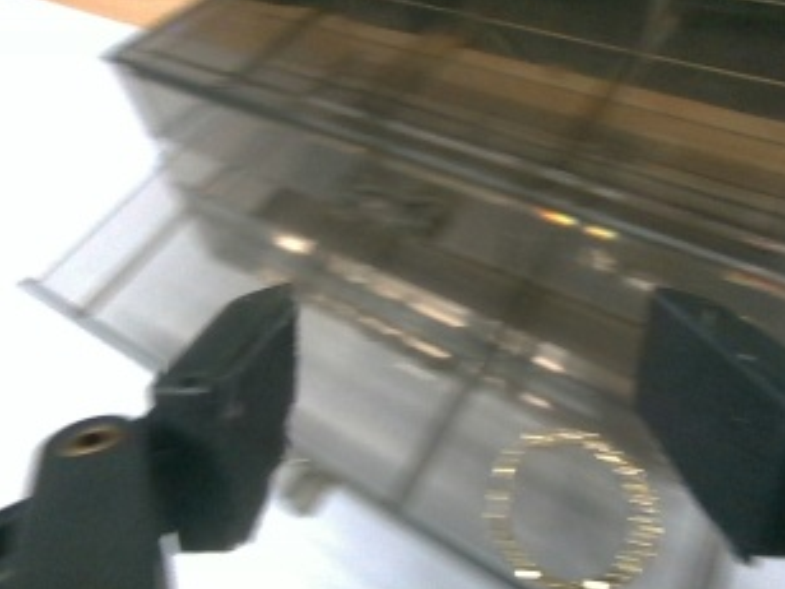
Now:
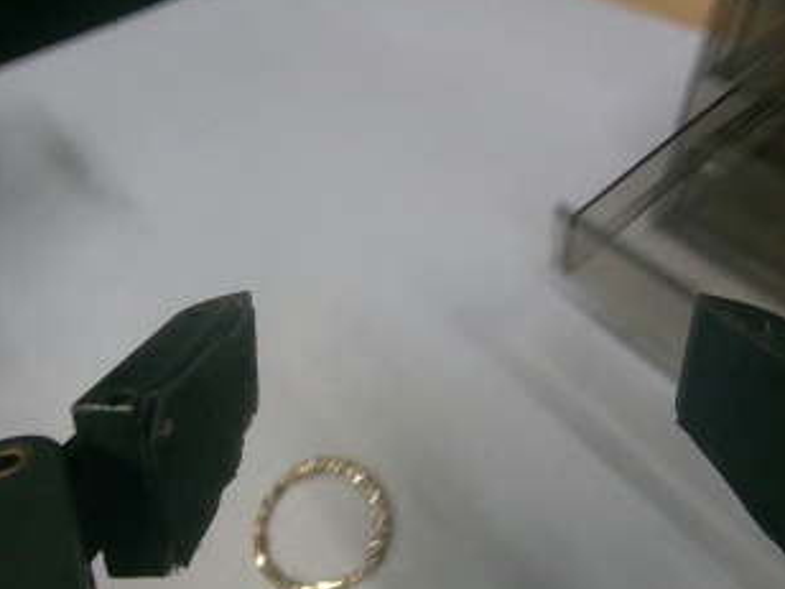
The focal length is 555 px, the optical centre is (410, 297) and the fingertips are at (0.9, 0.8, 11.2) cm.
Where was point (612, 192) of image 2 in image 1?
[72, 262]
